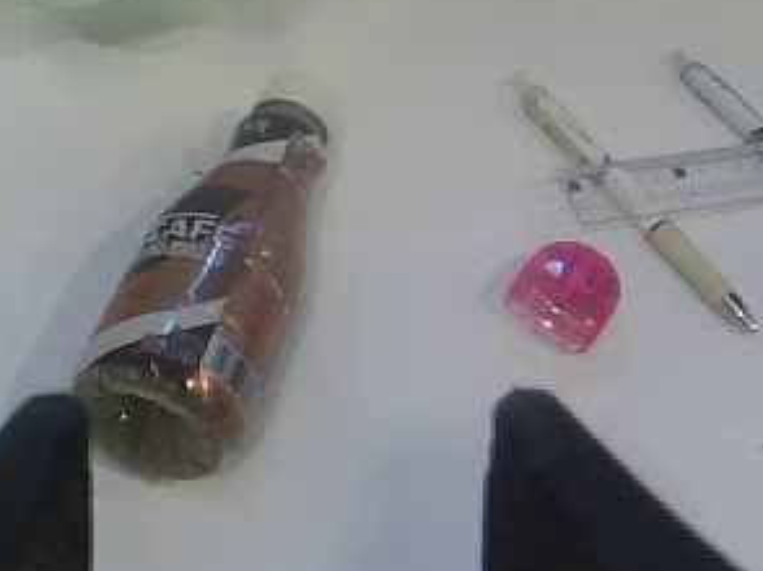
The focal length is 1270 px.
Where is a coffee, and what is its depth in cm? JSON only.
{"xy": [206, 286], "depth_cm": 40.6}
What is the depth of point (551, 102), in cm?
55.5
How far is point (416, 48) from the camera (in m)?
0.577
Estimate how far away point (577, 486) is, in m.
0.098
